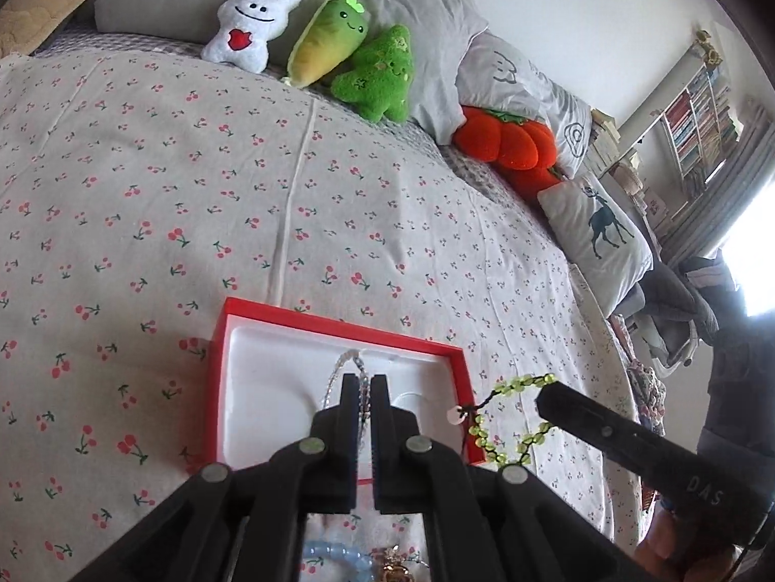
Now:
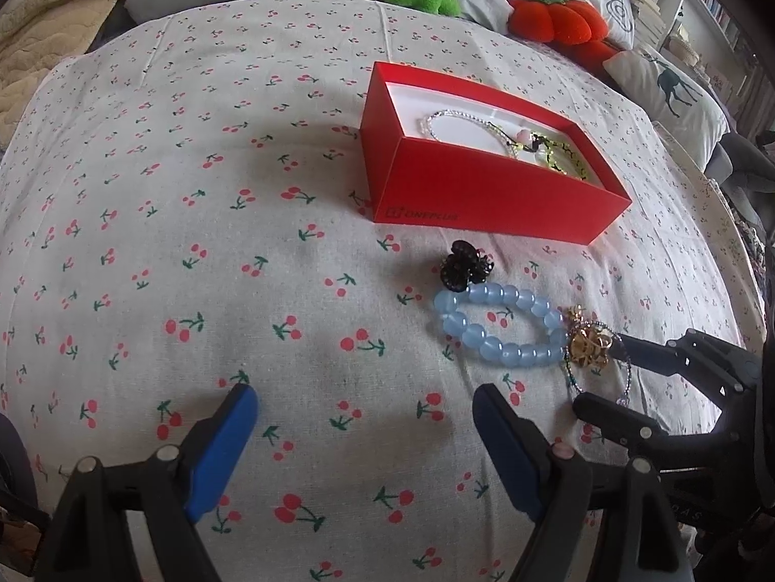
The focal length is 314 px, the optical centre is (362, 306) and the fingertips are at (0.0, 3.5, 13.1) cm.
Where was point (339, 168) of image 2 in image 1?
[176, 412]
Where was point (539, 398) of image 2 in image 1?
out of view
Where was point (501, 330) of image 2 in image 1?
[308, 576]
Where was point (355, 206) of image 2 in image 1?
[185, 466]
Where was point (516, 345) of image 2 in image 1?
out of view
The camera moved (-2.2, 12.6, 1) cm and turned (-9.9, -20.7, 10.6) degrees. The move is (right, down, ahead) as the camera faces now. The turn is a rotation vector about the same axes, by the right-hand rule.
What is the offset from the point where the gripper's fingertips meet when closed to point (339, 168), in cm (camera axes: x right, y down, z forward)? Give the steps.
In image 1: (176, 412)
Lens distortion: too large to triangulate
Depth ~ 17.3 cm
Right of the camera ~ -1.4 cm
Down from the camera ~ -8.2 cm
Offset = (right, down, depth) - fingertips = (-1.4, -8.2, 17.3) - (0.0, 3.5, 13.1) = (-1.4, -11.7, 4.2) cm
Is that point where the fingertips would close? no
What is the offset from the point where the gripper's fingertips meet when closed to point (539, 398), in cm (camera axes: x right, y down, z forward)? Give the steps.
In image 1: out of view, so can't triangulate
Depth ~ 13.2 cm
Right of the camera ~ 8.7 cm
Down from the camera ~ 4.5 cm
Offset = (right, down, depth) - fingertips = (8.7, 4.5, 13.2) - (0.0, 3.5, 13.1) = (8.7, 1.0, 0.1) cm
Is that point where the fingertips would close? no
